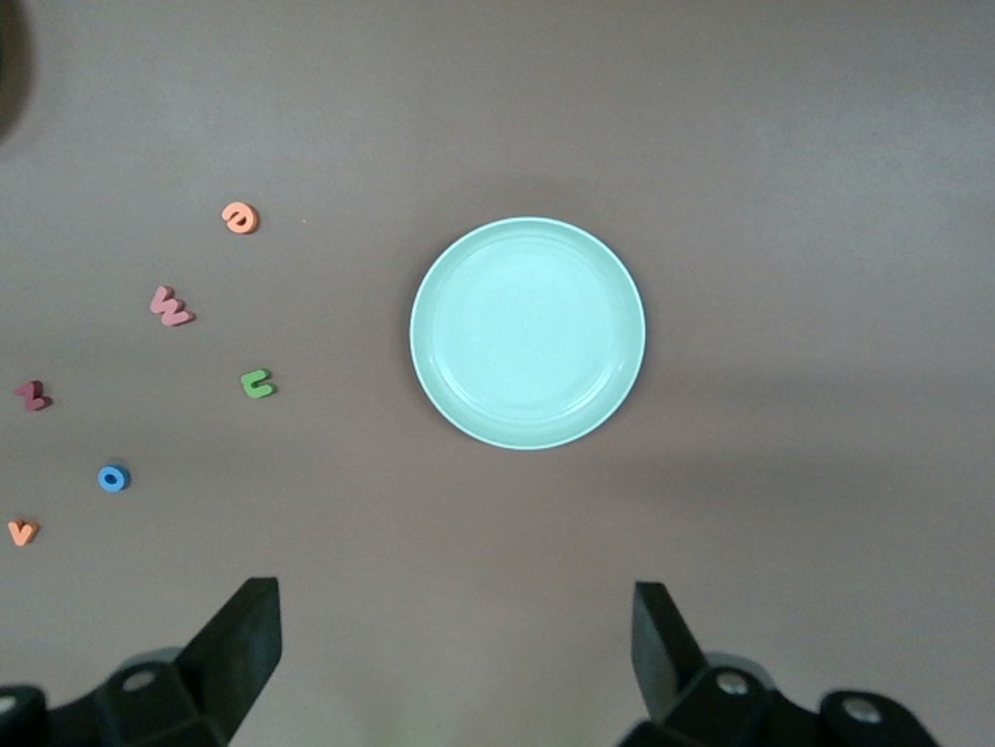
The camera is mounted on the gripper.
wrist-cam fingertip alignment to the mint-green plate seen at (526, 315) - 3.6 centimetres to the right and 7.0 centimetres up
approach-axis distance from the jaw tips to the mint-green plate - 36.9 centimetres
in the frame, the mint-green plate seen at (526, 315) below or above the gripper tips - above
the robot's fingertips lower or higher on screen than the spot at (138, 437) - lower
